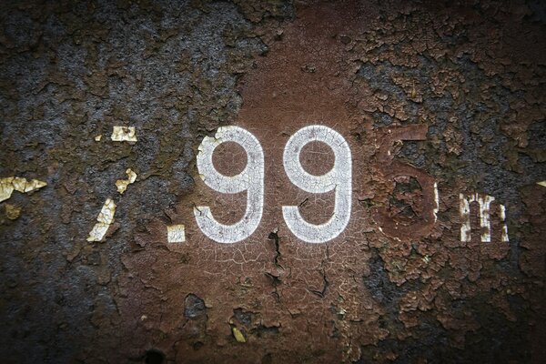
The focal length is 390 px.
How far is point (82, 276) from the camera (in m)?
0.253
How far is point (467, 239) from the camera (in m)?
0.259
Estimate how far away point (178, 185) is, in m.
0.260
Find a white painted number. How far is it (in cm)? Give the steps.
Location: (232, 185)
Edges: (230, 242), (235, 126)
Apparent size = sqrt((235 - 230)^2 + (242 - 126)^2) = 116 px
Actual size ≈ 7.8 cm
Distance = focal length * actual size / apparent size = 390 * 7.8 / 116 = 26.2 cm
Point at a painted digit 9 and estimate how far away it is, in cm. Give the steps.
Location: (319, 184)
Edges: (318, 126), (320, 242)
Apparent size = sqrt((320 - 318)^2 + (242 - 126)^2) = 116 px
Actual size ≈ 8.0 cm
Distance = focal length * actual size / apparent size = 390 * 8.0 / 116 = 26.9 cm
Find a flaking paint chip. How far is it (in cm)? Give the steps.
Location: (103, 221)
Edges: (94, 240), (112, 200)
Apparent size = sqrt((112 - 94)^2 + (240 - 200)^2) = 44 px
Actual size ≈ 2.9 cm
Distance = focal length * actual size / apparent size = 390 * 2.9 / 44 = 25.7 cm
